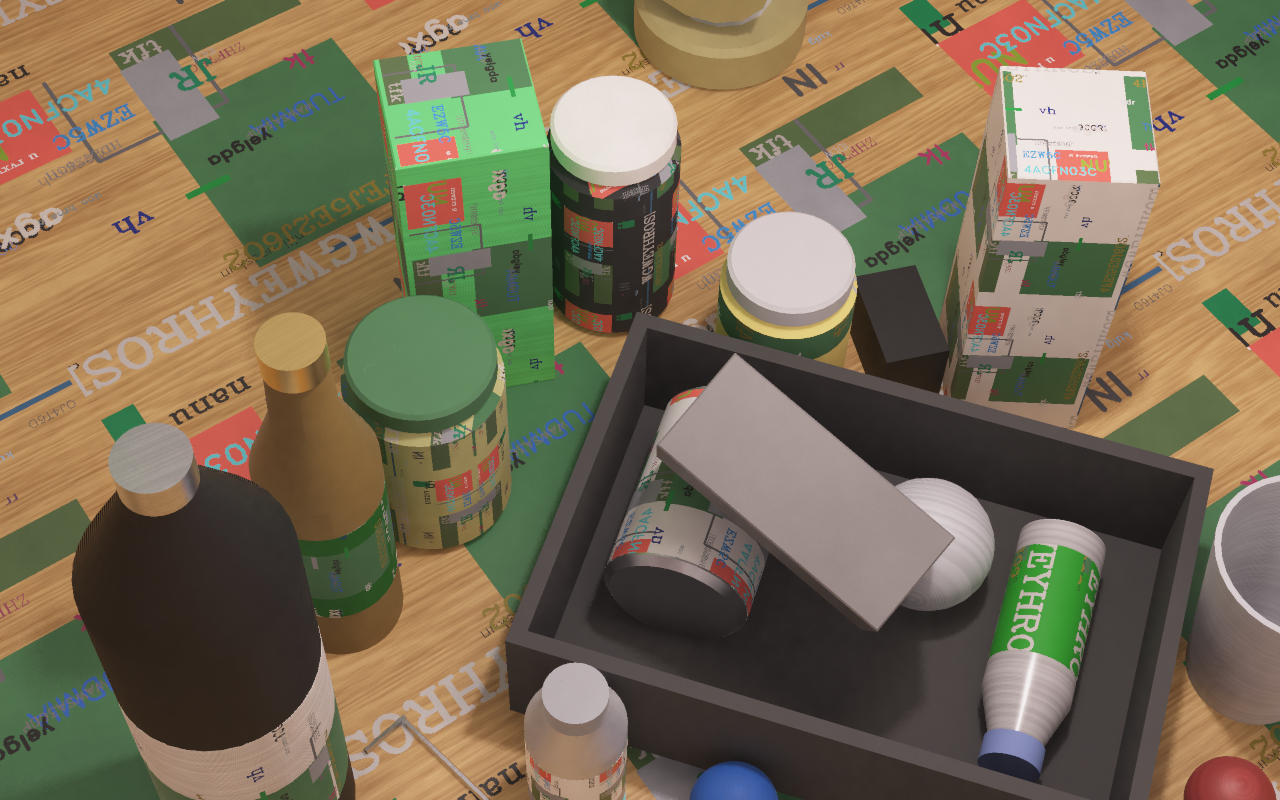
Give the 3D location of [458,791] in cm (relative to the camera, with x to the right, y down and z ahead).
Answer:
(-8.8, 19.0, 101.0)

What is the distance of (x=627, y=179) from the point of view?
1.05 m

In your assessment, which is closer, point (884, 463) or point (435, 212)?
point (435, 212)

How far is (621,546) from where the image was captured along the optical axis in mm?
1016

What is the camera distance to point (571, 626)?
3.467 ft

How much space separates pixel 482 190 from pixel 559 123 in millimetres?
81

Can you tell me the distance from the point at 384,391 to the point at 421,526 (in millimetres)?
98

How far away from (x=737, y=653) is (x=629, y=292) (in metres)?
0.21

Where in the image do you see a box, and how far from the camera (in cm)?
[473,192], 99.6 cm

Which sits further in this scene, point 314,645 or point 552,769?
point 552,769

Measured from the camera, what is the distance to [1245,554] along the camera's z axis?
1.02 metres

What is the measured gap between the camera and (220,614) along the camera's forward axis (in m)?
0.78

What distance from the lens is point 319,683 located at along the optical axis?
0.88 meters

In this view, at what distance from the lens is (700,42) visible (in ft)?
4.06

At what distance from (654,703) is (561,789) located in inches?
2.32

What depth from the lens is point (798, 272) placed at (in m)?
1.06

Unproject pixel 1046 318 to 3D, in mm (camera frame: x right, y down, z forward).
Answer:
(205, -41, 1049)
